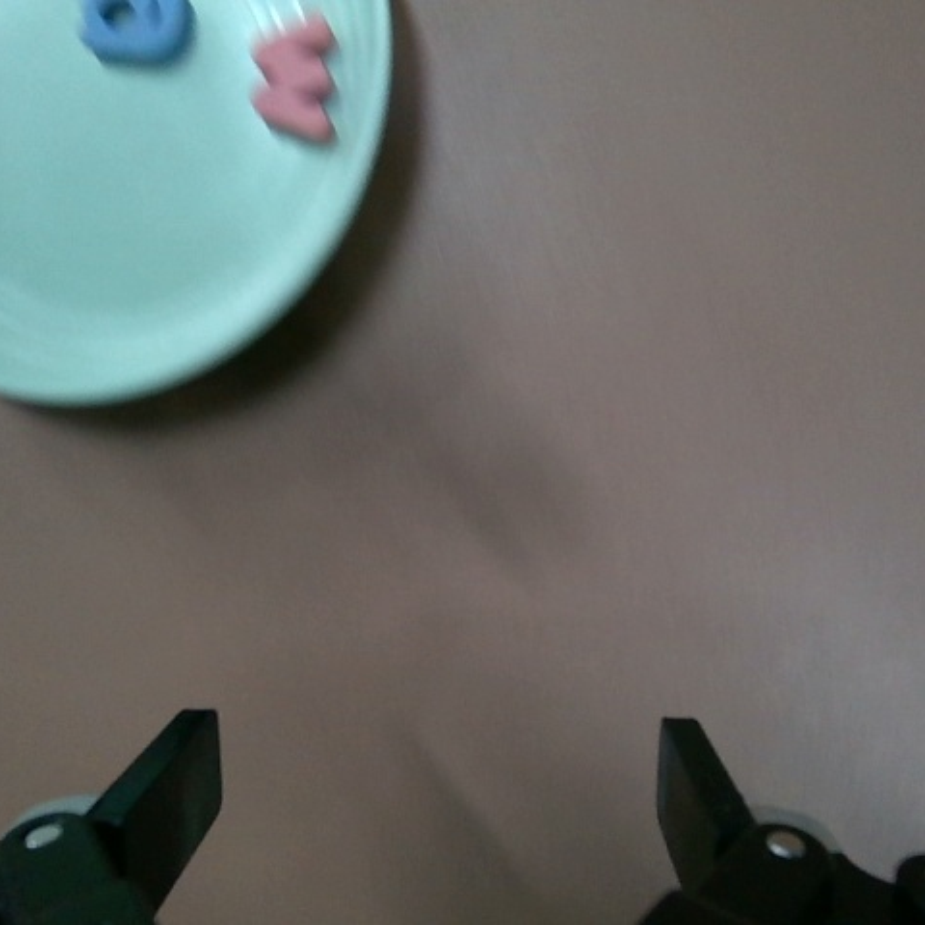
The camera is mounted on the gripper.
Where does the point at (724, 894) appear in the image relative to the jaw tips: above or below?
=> Below.
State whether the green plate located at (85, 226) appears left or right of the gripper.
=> Left.
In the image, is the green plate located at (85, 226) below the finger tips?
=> No.
